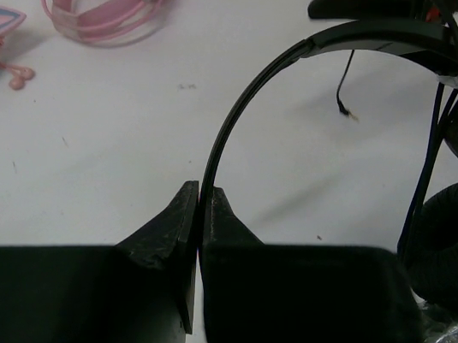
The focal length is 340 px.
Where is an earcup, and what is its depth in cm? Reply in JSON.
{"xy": [446, 258], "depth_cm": 14.3}
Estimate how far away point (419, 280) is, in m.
0.15
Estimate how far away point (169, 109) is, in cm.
45.1
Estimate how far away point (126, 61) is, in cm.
48.3
